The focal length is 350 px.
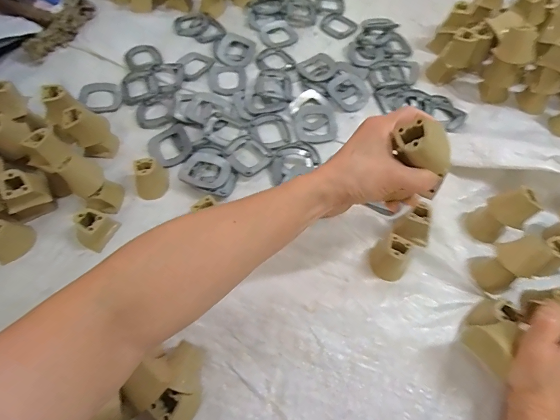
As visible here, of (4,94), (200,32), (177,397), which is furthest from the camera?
(200,32)

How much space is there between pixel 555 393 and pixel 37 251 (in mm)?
547

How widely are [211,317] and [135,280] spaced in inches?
6.43

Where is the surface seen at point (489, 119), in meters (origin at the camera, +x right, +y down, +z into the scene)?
(0.320, -0.138, 0.535)

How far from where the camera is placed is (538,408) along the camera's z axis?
0.294 metres

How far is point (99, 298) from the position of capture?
218 mm

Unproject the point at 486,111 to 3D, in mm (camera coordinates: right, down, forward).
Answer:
(322, -154, 546)

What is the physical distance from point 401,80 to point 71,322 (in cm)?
55.2

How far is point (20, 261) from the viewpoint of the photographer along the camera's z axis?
0.408 metres

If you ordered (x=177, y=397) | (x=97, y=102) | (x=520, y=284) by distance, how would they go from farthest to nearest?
(x=97, y=102)
(x=520, y=284)
(x=177, y=397)

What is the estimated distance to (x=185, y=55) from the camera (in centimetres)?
58.2

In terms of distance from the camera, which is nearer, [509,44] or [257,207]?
[257,207]

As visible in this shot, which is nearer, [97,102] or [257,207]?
[257,207]

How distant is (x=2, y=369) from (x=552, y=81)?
27.42 inches

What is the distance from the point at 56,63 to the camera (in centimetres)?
56.9

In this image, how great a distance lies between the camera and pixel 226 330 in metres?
0.377

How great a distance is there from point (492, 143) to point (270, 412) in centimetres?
43.0

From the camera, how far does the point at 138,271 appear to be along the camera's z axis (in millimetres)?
230

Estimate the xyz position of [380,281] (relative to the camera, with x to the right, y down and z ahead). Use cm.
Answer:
(11.7, 8.3, 40.6)

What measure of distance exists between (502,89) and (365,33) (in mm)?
247

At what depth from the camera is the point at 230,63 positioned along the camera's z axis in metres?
0.578

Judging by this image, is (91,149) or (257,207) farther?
(91,149)

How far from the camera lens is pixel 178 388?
31.3 centimetres
